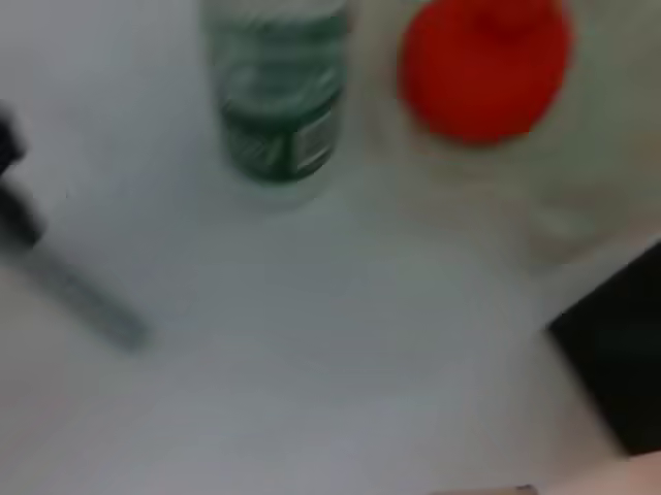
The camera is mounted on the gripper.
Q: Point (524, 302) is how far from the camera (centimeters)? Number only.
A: 31.4
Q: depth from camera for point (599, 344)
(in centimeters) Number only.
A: 27.3
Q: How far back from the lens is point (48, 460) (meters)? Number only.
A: 0.277
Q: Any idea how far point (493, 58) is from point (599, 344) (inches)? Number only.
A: 5.5
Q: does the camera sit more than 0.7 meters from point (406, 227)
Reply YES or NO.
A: NO
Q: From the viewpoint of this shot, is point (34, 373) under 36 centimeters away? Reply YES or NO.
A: YES
